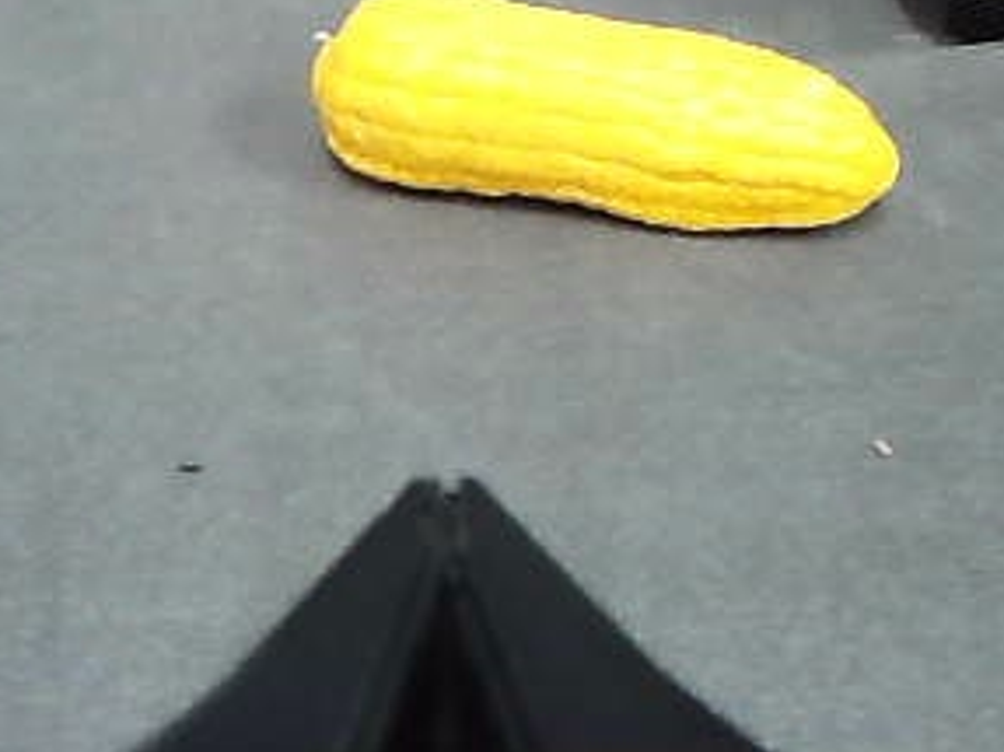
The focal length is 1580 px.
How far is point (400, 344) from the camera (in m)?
0.33
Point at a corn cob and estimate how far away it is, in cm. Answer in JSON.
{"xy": [603, 110], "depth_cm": 35.2}
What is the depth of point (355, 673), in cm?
9.5
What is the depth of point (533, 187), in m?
0.36
